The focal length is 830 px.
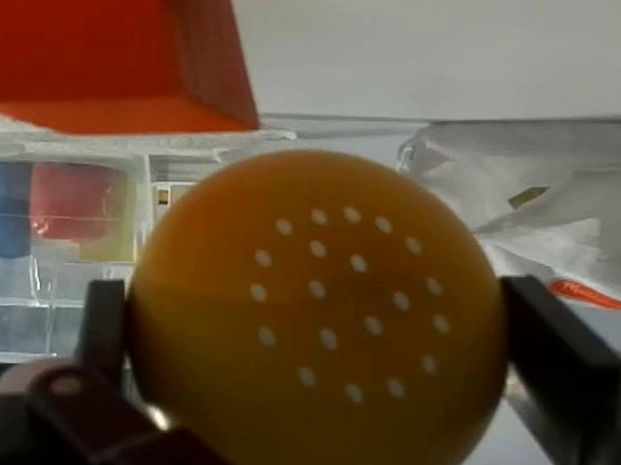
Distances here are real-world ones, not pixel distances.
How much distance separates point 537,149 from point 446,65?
107 millimetres

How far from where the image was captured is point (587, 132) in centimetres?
34.5

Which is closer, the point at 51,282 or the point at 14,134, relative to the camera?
the point at 14,134

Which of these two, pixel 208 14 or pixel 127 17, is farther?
pixel 208 14

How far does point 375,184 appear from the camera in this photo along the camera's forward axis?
0.506 feet

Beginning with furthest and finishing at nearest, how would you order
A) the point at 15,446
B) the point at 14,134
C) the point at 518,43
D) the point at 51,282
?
the point at 51,282 > the point at 14,134 > the point at 518,43 > the point at 15,446

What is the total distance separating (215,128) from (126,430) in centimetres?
6.1

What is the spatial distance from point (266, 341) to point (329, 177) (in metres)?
0.03

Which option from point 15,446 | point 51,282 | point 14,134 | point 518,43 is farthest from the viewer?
point 51,282

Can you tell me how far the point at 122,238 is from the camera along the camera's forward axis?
456 mm

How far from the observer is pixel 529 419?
15.4 centimetres

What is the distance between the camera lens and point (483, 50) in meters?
0.24

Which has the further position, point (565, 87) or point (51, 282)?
point (51, 282)

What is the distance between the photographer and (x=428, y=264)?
0.15 metres

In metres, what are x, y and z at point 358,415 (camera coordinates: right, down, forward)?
(0.007, 0.029, 0.134)

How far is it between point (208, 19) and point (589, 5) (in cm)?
9.5

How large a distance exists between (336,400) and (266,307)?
0.059 ft

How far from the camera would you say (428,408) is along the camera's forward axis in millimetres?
138

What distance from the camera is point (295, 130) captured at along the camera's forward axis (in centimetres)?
39.3

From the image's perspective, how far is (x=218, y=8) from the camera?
148 millimetres

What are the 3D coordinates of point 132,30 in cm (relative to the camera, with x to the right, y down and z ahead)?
(-2.6, -3.0, 12.0)

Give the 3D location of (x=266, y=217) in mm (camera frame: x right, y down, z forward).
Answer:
(-8, -3, 144)

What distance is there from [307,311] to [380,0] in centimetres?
8.2
